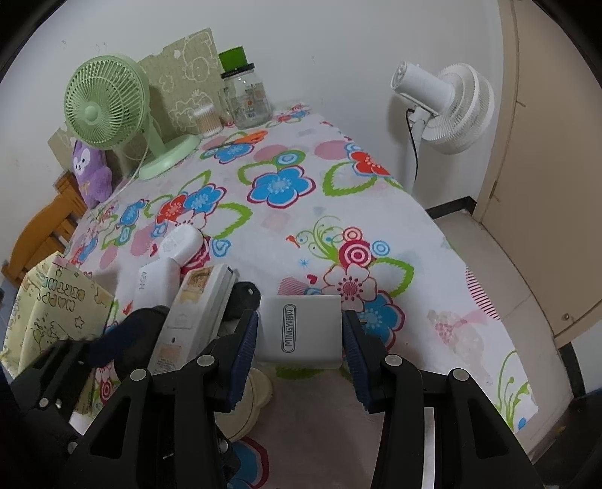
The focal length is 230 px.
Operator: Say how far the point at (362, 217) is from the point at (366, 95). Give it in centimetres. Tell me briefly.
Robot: Best guess: 57.4 cm.
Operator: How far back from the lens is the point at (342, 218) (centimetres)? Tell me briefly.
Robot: Close to 21.4 cm.
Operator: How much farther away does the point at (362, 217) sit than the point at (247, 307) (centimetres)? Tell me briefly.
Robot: Estimated 3.6 cm.
